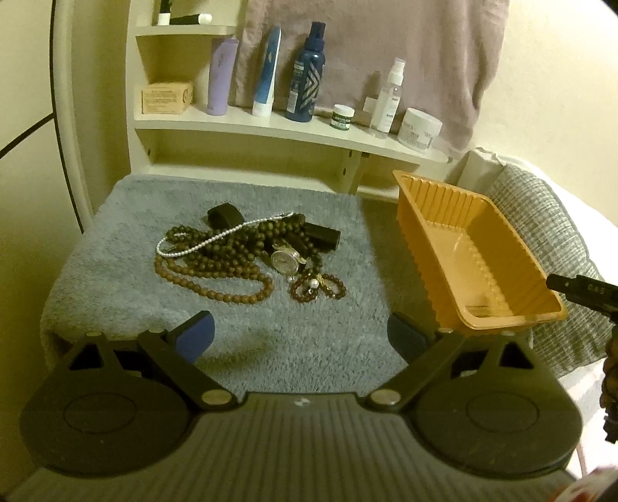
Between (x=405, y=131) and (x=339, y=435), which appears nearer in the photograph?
(x=339, y=435)

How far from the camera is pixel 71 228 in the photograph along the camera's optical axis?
0.417 metres

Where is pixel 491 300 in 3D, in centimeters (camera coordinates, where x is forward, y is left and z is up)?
(32.3, -25.6, -7.6)

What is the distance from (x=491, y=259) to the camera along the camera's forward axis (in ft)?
1.230

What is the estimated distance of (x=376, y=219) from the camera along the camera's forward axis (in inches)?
15.58

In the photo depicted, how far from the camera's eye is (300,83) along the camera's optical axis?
0.342m

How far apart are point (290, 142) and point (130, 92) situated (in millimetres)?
264

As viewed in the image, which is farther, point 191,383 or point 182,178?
point 182,178

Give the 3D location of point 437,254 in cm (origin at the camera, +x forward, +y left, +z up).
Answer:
(26.9, -13.7, -1.0)

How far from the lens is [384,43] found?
13.15 inches

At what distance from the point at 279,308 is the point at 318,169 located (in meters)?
0.297

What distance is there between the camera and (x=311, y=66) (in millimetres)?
324

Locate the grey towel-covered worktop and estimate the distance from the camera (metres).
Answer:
[115, 270], 0.245 metres

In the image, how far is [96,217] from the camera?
11.43 inches

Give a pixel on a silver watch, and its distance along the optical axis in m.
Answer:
(284, 261), 0.280 m

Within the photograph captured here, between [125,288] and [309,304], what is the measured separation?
0.178 meters

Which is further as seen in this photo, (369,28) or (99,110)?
(99,110)

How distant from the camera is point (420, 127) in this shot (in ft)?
1.236

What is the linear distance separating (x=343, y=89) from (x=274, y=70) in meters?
0.117
